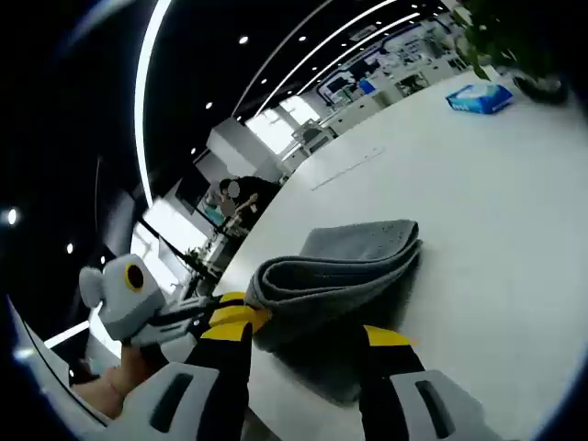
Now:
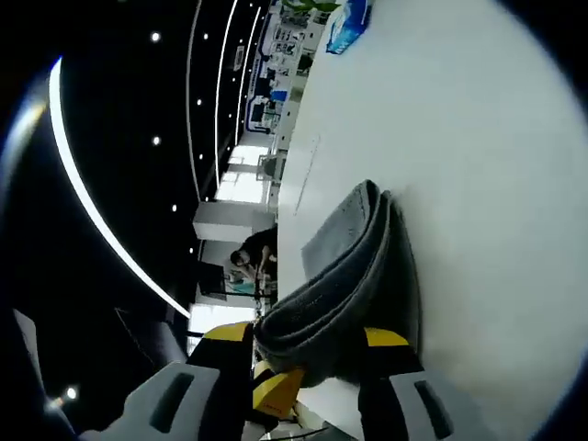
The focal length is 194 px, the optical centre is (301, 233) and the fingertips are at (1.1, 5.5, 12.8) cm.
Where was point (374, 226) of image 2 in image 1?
[400, 257]
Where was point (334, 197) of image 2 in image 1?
[363, 210]
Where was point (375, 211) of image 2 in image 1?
[406, 248]
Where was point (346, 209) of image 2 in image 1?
[386, 229]
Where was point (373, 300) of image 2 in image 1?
[363, 305]
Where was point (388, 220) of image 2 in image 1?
[410, 260]
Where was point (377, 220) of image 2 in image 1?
[404, 254]
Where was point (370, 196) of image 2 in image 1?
[411, 235]
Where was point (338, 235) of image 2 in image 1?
[367, 242]
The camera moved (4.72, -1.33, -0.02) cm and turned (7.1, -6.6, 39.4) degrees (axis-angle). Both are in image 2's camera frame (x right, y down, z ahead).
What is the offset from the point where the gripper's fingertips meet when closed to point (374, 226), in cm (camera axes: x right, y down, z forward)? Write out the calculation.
In image 1: (400, 257)
Lens distortion: too large to triangulate
Estimated depth ≈ 13.3 cm
Right of the camera ≈ 5.2 cm
Down from the camera ≈ -0.5 cm
Offset = (right, down, depth) − fingertips = (5.2, -0.5, 13.3) − (1.1, 5.5, 12.8) = (4.1, -6.0, 0.5) cm
Would closing now pinch that exact spot? no
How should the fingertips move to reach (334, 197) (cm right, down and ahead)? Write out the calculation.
In image 1: (363, 210)
Lens distortion: small
Corrected for the turn = (363, 210) rotated by (-7.1, 6.6, -39.4) degrees = (364, 190)
Disparity in x = 364 − 334 = 30 px
Pixels from centre = 364 − 301 = 63 px
Depth = (focal length × move right − pixels from centre × move ahead) ÷ disparity = (194 × 4.72 − 63 × (-0.02)) ÷ 30 = (915.68 − (-1.26)) ÷ 30 = 916.94 ÷ 30 = 30.6 cm
Right of the camera = (x − centre x) × depth ÷ focal length = (334 − 301) × 30.6 ÷ 194 = 5.2 cm
Down from the camera = (y − centre y) × depth ÷ focal length = (197 − 233) × 30.6 ÷ 194 = -5.7 cm
Offset = (right, down, depth) − fingertips = (5.2, -5.7, 30.6) − (1.1, 5.5, 12.8) = (4.1, -11.2, 17.8) cm
Would closing now pinch that exact spot? no
